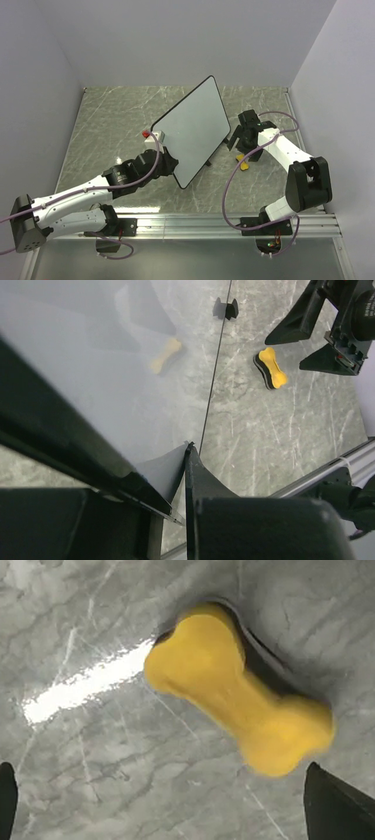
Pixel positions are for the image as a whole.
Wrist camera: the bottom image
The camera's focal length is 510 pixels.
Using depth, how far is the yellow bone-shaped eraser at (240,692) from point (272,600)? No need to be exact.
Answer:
4 centimeters
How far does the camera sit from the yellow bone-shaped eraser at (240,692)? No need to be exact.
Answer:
18 centimeters
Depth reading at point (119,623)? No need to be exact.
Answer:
20 centimeters
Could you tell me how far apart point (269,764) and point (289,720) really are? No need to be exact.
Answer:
2 centimeters
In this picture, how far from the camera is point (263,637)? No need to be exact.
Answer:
19 centimeters
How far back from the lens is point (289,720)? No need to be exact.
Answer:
18 centimeters
